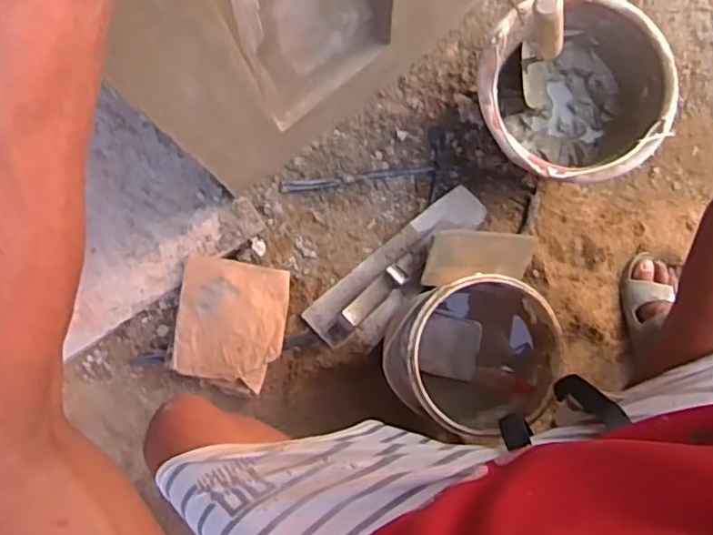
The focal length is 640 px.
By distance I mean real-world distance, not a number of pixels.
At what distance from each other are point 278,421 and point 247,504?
9.84 inches

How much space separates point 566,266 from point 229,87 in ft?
1.806

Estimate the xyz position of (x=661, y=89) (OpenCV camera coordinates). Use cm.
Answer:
(38.3, -22.3, 78.3)

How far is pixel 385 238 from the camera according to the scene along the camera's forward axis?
891 millimetres

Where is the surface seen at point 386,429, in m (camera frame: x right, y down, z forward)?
(0.034, 0.176, 0.694)

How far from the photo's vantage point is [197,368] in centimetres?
84.8

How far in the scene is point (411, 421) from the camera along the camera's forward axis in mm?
835

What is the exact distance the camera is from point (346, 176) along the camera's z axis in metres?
0.898

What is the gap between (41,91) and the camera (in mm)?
241

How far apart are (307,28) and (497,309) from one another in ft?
2.326

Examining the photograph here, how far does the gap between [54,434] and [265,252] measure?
24.00 inches

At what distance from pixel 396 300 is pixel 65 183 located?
63.2cm

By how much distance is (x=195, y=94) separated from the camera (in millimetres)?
528

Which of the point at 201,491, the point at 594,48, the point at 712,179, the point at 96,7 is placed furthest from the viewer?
the point at 712,179

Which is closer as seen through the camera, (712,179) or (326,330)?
(326,330)

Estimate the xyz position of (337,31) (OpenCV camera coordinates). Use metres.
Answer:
(-0.019, -0.247, 0.669)

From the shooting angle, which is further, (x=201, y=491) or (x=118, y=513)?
(x=201, y=491)

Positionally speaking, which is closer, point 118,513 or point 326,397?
point 118,513

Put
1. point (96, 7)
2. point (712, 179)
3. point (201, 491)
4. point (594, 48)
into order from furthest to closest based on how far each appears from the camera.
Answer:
point (712, 179), point (594, 48), point (201, 491), point (96, 7)

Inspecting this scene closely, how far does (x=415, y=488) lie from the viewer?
593 millimetres

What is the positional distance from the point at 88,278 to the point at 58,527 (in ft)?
2.216

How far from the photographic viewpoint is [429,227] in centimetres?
88.3

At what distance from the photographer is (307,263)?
88.6 cm
